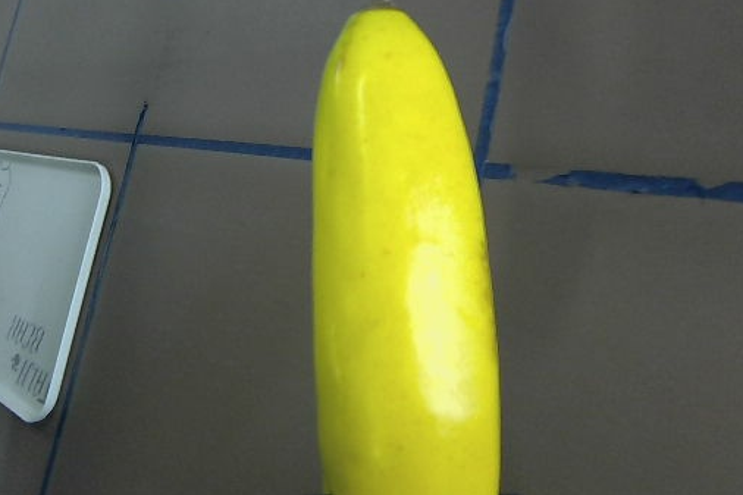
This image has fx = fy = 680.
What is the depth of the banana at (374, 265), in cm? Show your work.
Real span ≈ 3.8 cm
Edges: (313, 268), (486, 262)
Span in pixels = √((486 - 313)² + (268 - 262)²) = 173 px
Depth = focal length · real span / span in pixels = 680 · 3.8 / 173 = 14.9 cm
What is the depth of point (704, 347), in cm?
32.4
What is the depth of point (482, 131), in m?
0.432
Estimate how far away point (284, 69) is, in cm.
57.0
